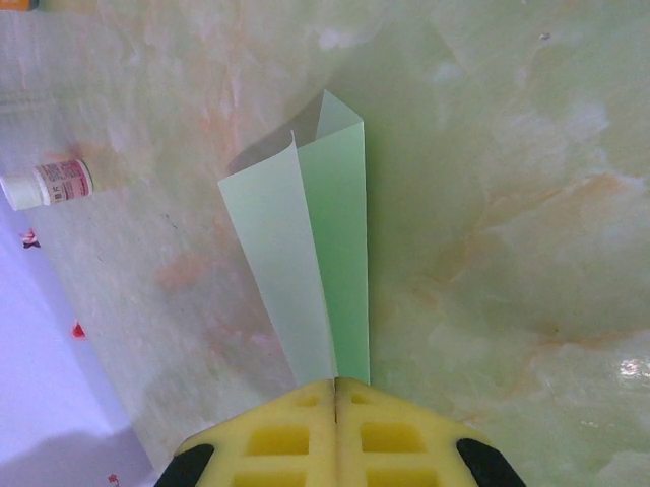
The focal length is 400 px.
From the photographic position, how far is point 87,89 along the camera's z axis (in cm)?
24.1

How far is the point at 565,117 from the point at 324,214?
0.067 m

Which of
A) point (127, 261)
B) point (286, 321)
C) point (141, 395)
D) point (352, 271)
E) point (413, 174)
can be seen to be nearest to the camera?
point (413, 174)

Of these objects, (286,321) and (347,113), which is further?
(286,321)

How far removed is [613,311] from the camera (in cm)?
8.2

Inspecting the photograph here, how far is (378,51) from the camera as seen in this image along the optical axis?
98 millimetres

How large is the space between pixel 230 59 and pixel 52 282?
0.698 m

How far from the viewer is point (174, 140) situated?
187mm

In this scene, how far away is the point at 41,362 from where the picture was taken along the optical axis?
631mm

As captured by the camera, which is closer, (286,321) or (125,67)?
(286,321)

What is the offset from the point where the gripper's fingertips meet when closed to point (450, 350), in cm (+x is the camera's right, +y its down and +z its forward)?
(3.5, -0.5, 2.4)

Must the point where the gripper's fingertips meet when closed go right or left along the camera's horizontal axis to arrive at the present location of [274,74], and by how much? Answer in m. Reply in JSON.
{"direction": "left", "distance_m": 0.019}

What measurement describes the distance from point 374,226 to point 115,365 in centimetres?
52.2

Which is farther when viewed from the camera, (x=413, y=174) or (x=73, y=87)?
(x=73, y=87)

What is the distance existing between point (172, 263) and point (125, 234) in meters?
0.073

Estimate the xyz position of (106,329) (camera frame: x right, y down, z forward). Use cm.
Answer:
(-26.8, 10.3, 47.3)

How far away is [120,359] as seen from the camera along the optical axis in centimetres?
47.5

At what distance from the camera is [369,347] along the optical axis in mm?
141

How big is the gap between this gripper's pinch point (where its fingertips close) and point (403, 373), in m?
0.049

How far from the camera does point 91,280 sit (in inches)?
16.97

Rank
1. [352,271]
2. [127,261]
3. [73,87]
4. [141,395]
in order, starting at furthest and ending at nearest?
[141,395], [127,261], [73,87], [352,271]

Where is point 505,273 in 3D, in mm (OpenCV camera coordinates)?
(43, 7, 96)

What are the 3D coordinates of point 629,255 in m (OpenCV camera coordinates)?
(0.059, 0.002, 0.077)

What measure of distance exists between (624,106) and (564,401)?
0.229 feet

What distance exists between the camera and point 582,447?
99 millimetres

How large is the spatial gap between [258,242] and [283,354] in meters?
0.063

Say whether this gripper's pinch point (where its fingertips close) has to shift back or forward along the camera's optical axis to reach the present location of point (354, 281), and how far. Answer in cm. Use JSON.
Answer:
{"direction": "forward", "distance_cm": 3.6}
